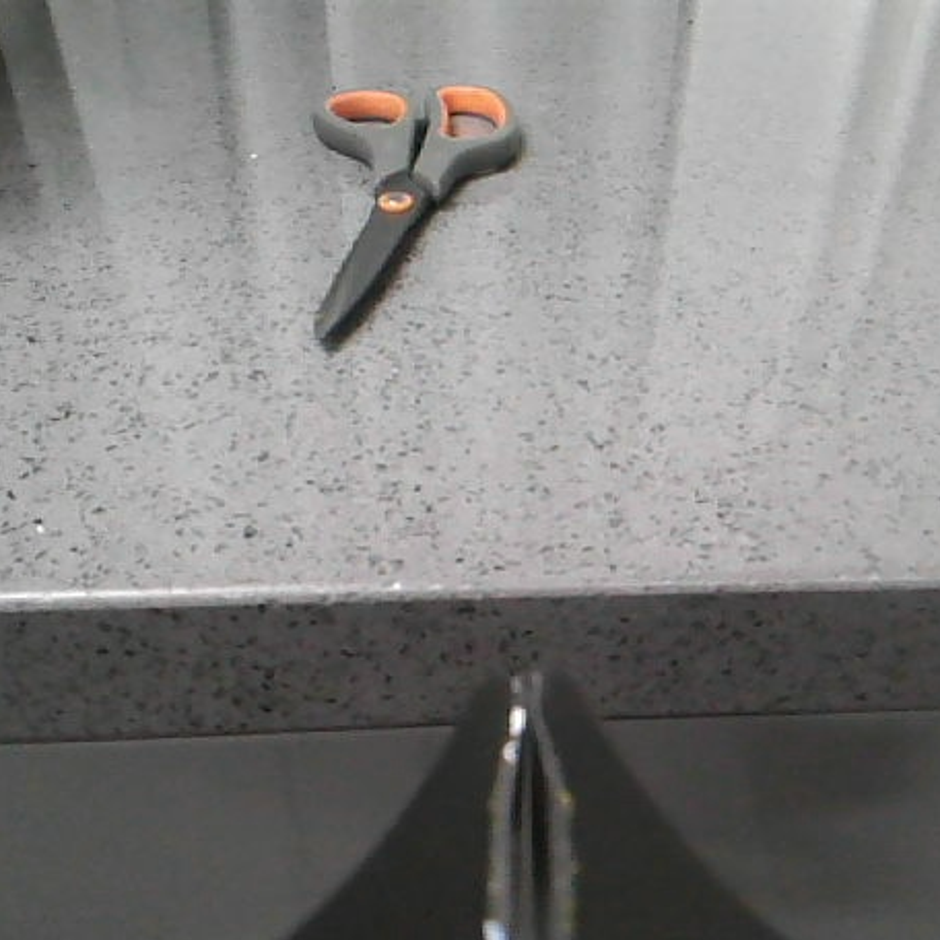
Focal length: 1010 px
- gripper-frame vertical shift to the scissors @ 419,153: Up 5.1 cm.
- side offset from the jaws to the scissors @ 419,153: Left 3.6 cm.
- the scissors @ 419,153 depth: 36.7 cm.
